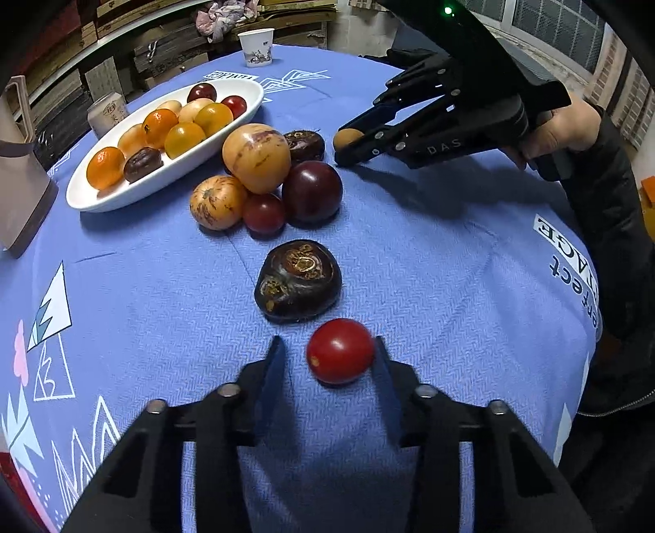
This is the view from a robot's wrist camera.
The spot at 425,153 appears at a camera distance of 12.2 centimeters.
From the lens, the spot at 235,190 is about 14.3 centimeters away.
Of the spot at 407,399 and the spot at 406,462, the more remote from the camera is the spot at 406,462.
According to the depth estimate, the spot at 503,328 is 12.7 centimeters from the camera.
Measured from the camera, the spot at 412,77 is 14.6 centimeters away.
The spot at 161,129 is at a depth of 18.0 centimeters.
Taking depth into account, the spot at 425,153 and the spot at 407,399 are 12.4 centimeters apart.
